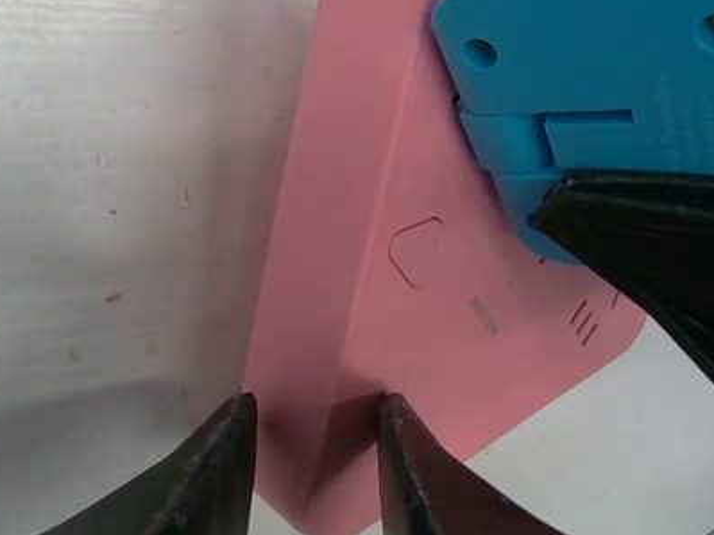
The lateral shift required before the jaws line up with the plug seen at column 632, row 22 is 5 centimeters right.
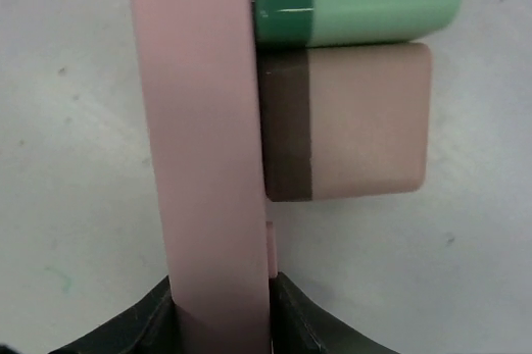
The lateral shift required before the jaws line up with the tan-pink plug seen at column 351, row 119 is 3 centimeters right.
